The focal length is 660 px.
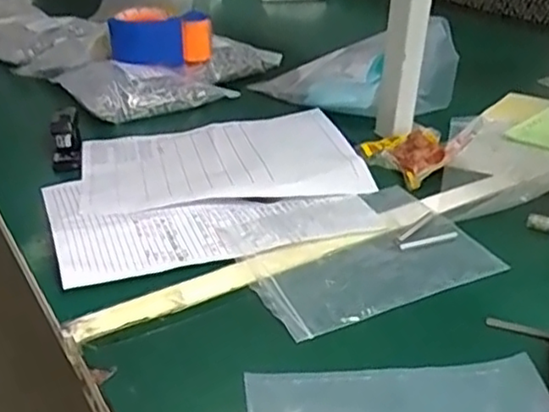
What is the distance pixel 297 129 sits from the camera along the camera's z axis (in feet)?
2.614

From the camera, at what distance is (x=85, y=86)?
89.8 cm

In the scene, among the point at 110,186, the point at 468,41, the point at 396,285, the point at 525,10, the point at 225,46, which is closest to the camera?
the point at 396,285

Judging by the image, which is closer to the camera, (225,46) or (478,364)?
(478,364)

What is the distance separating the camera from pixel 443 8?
142.8 centimetres

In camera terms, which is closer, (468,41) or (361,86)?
(361,86)

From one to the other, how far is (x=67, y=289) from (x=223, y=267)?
0.131 meters

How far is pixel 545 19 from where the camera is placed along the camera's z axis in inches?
49.31

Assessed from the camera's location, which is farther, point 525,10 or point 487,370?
point 525,10

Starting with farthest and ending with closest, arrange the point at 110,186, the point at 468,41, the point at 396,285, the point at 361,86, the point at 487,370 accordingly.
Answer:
the point at 468,41, the point at 361,86, the point at 110,186, the point at 396,285, the point at 487,370

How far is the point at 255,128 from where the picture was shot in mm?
822

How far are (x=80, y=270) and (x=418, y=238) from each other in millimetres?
298

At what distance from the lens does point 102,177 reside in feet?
2.357

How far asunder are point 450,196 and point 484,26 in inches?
32.59

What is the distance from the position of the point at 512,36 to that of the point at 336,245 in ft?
3.076

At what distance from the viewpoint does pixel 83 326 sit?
49.2 cm

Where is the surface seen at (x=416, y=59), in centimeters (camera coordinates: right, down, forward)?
(15.7, -16.3, 76.2)

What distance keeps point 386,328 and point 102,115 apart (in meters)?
0.492

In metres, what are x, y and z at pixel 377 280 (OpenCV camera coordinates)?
(0.084, 0.061, 0.553)

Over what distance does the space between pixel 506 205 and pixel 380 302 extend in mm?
180

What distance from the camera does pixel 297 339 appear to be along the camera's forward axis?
485mm

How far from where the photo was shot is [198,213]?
24.50 inches

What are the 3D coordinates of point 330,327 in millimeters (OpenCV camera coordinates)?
(42, 91, 500)
